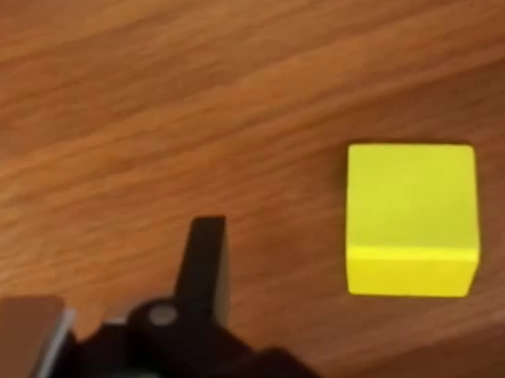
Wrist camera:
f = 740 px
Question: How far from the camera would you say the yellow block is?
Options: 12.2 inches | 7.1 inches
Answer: 7.1 inches

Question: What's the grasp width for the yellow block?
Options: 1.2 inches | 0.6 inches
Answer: 1.2 inches

